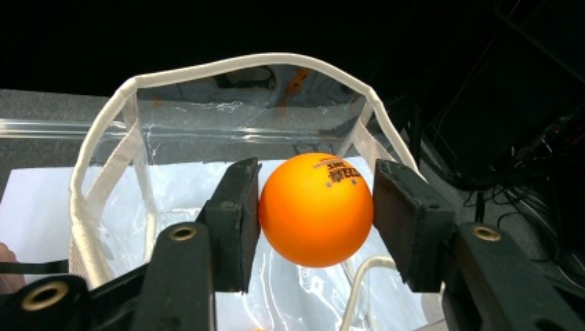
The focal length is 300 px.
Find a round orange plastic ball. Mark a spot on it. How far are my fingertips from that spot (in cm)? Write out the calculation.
Where the fingertips would meet: at (315, 182), depth ≈ 11.2 cm
Round orange plastic ball: at (315, 210), depth ≈ 7.7 cm
Ahead = object depth - fingertip depth = 7.7 - 11.2 = -3.5 cm
Right of the fingertips ≈ -0.3 cm
Down from the fingertips ≈ 0.5 cm
Total distance = sqrt(ahead^2 + right^2 + down^2) = sqrt((-3.5)^2 + (-0.3)^2 + 0.5^2) = 3.5 cm
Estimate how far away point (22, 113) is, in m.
1.156
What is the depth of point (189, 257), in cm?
5.9
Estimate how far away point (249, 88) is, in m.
0.300
